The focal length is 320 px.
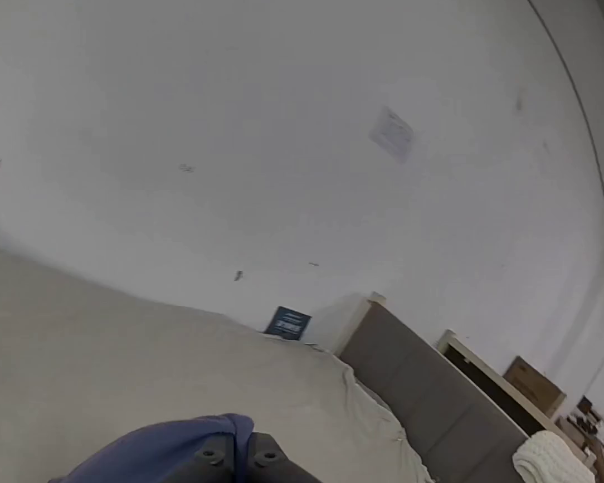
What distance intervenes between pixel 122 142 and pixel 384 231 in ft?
3.592

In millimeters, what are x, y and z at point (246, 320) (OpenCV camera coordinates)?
(-223, 318, 1228)

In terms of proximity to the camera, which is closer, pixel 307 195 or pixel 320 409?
pixel 320 409

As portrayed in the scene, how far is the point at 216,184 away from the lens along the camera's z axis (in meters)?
1.038

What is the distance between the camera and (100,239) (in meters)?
0.907

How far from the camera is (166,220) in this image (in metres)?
0.995

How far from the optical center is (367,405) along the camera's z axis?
39.16 inches

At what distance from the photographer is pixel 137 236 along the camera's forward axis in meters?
0.963

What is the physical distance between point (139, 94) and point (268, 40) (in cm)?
46.7

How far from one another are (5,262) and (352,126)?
1292 mm

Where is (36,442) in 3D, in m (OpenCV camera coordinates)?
(-0.405, 0.300, 0.293)

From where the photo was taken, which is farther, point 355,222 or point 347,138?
point 355,222

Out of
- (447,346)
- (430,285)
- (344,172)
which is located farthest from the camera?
(447,346)

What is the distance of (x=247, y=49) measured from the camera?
0.947m

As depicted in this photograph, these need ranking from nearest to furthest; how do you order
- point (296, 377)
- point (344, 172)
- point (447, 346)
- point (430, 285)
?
point (296, 377), point (344, 172), point (430, 285), point (447, 346)

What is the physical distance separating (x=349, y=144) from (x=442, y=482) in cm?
120.4

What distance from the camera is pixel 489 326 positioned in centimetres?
207.5

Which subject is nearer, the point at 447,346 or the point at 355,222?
the point at 355,222

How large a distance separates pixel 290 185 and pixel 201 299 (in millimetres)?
538

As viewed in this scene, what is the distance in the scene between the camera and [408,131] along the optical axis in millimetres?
1297

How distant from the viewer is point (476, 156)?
1504mm

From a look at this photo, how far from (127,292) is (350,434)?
886 millimetres

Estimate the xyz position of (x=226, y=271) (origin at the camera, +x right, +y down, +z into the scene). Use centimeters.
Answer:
(-27.8, 10.9, 113.8)
